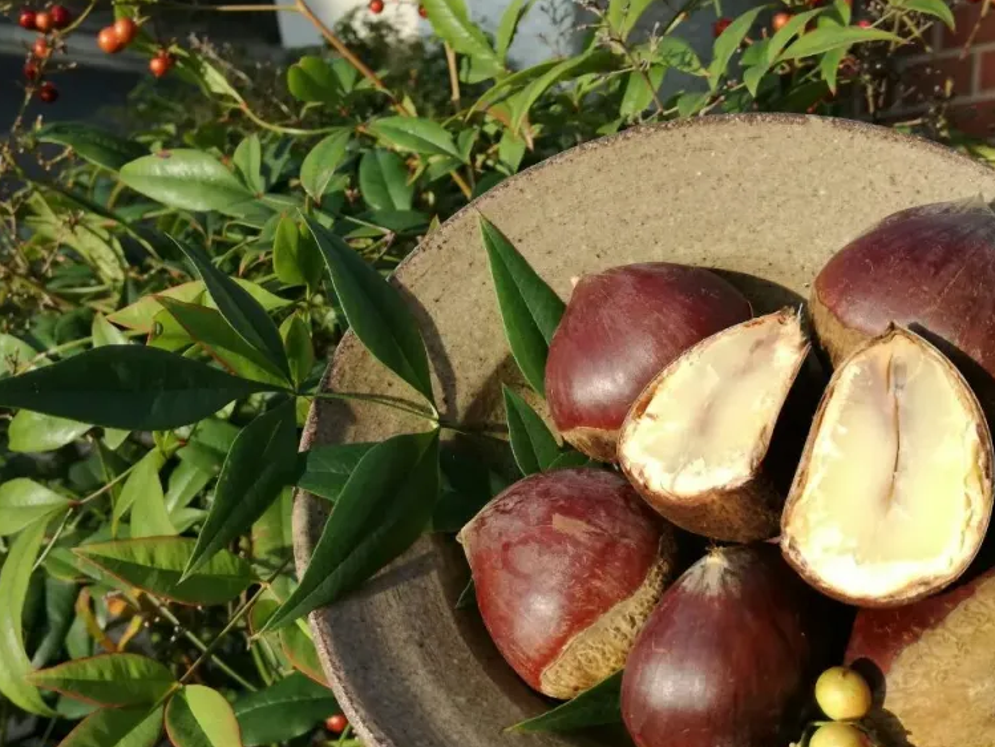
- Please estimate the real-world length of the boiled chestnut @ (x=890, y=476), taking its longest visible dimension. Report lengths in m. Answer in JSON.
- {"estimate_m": 0.038}
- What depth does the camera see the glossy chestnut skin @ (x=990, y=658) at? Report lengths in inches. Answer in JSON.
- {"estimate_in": 8.7}
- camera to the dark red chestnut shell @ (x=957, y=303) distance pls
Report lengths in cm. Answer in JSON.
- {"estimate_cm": 23.7}
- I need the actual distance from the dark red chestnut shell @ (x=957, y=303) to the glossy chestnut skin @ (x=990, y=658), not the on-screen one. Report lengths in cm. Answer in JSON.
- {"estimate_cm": 5.1}
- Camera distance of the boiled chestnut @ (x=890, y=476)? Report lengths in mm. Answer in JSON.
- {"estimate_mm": 231}
